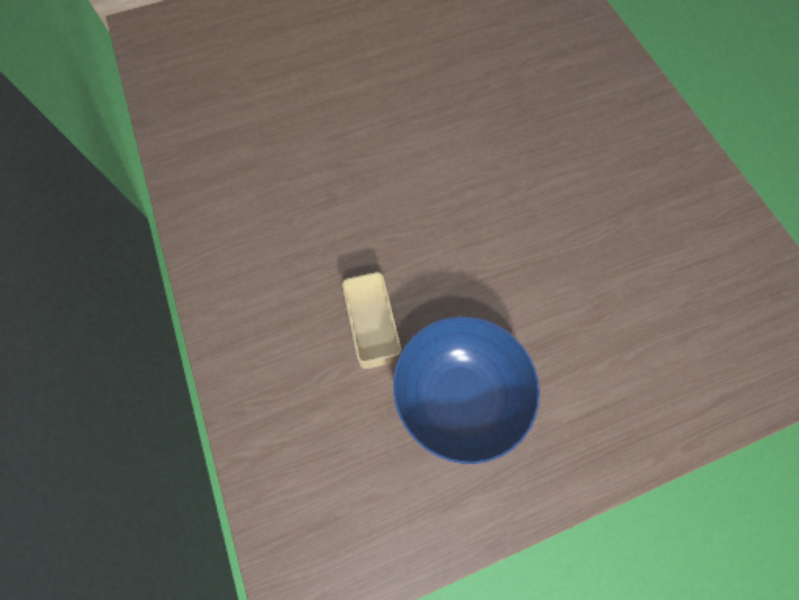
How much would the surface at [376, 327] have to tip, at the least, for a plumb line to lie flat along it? 90 deg
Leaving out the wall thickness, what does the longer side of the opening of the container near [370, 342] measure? 12.1 cm
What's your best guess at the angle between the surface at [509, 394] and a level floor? 45 deg
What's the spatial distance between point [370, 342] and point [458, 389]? 14.1 cm
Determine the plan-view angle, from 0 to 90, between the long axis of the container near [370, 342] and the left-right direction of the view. 77 deg
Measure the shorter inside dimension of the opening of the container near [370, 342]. 5.5 cm
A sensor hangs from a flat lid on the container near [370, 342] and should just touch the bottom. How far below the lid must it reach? 3.5 cm
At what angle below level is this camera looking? 70 deg
